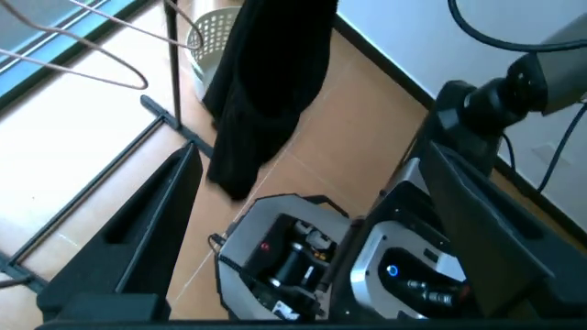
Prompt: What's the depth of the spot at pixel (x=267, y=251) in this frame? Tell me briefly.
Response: 105.6cm.

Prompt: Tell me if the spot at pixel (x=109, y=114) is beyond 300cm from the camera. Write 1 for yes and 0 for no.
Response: 0

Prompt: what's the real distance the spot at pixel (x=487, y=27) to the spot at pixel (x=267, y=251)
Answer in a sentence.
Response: I get 133.5cm.

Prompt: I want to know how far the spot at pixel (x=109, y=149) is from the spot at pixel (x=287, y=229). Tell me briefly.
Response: 77.2cm

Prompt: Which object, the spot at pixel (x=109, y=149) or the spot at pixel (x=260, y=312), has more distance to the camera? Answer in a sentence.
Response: The spot at pixel (x=109, y=149) is the farther one.

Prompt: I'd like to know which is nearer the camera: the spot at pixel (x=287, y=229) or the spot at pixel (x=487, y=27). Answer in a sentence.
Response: It's the spot at pixel (x=287, y=229).

